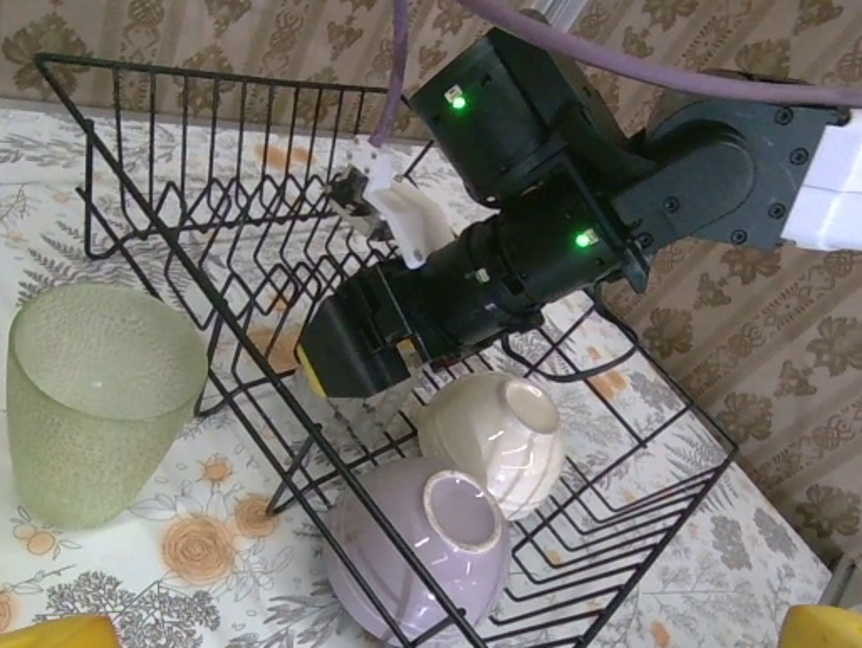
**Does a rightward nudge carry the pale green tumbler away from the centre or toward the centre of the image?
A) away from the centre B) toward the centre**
B) toward the centre

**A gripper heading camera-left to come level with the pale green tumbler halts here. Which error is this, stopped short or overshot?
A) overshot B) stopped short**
B) stopped short

